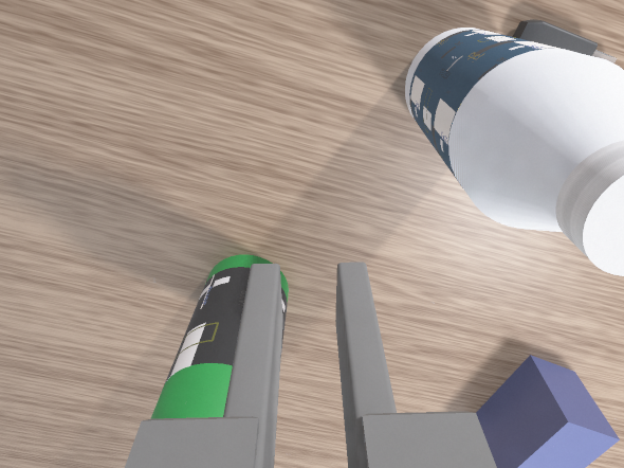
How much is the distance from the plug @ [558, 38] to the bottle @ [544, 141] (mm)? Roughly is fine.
132 mm
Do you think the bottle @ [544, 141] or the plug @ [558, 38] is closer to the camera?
the bottle
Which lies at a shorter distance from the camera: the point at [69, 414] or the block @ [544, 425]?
the block @ [544, 425]
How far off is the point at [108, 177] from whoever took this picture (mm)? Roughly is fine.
266 mm
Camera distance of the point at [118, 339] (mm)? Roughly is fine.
332 mm
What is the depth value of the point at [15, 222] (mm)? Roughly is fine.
283 mm
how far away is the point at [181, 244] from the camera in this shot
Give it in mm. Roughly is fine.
288 mm
